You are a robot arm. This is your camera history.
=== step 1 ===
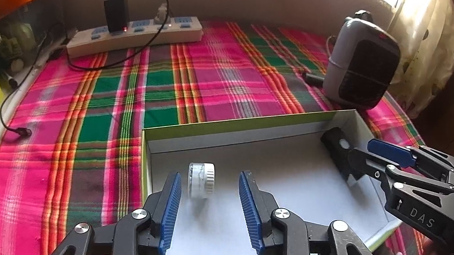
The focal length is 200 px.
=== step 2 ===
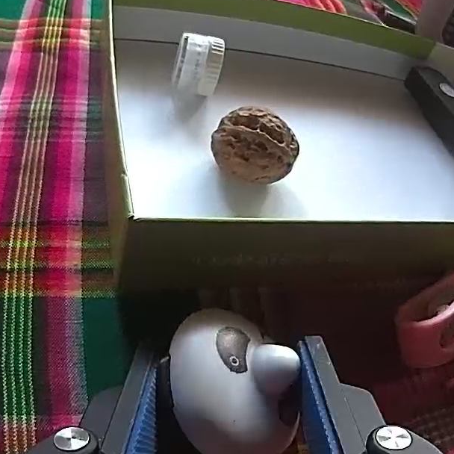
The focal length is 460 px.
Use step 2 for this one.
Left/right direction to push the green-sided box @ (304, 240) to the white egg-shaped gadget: left.
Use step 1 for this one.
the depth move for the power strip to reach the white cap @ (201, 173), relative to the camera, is closer
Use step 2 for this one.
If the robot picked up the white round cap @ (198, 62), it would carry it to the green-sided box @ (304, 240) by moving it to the right in the frame.
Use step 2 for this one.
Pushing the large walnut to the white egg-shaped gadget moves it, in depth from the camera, closer
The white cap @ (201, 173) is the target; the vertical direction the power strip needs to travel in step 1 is down.
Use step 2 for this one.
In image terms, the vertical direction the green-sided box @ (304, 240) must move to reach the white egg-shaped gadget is down.
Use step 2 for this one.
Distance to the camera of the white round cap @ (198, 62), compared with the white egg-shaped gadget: farther.
